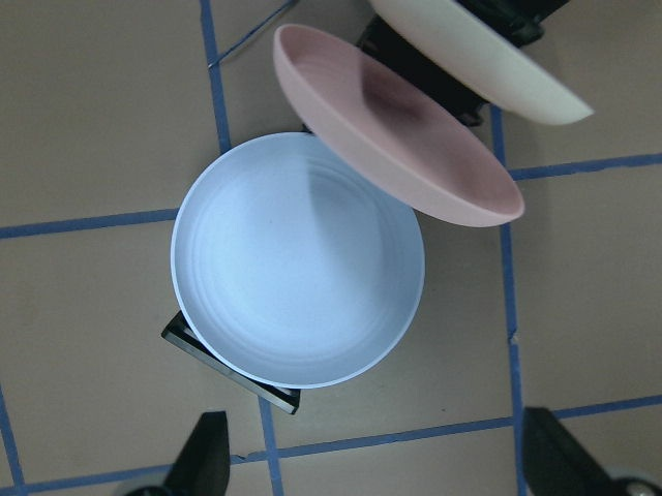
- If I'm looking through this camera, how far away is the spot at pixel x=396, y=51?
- 0.383 meters
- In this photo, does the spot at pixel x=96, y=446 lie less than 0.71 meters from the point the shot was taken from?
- Yes
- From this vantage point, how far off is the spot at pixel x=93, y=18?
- 0.393 meters
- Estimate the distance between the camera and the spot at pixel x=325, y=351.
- 0.397 meters
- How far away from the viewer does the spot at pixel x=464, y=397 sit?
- 0.466 meters
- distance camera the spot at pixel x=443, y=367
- 0.461 meters
